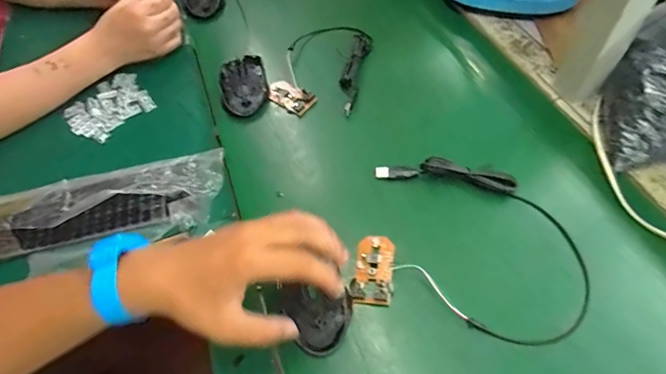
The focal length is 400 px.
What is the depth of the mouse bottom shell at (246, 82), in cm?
55.6
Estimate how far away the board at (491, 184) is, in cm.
39.6
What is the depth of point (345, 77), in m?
0.557
